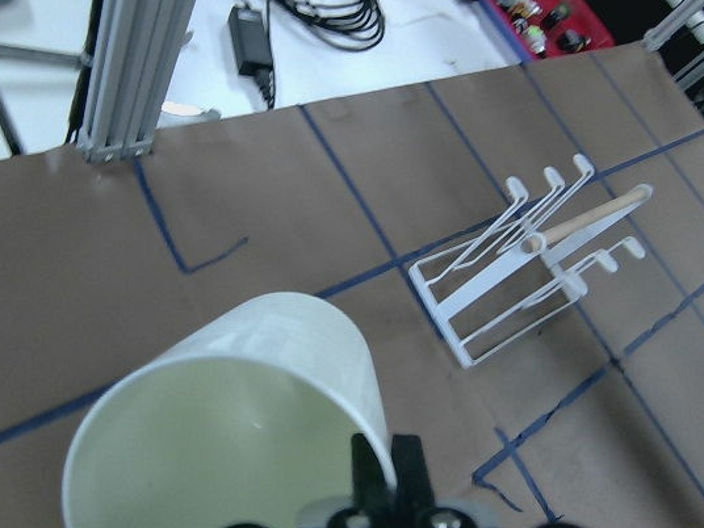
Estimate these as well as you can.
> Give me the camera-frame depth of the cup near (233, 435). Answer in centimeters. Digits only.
20.6
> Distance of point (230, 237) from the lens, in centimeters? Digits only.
63.4
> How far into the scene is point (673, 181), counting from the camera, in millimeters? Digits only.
1108
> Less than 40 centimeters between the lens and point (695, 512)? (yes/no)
no
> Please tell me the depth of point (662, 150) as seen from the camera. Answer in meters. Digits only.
1.148
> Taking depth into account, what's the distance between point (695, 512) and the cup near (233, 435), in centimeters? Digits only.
75.4
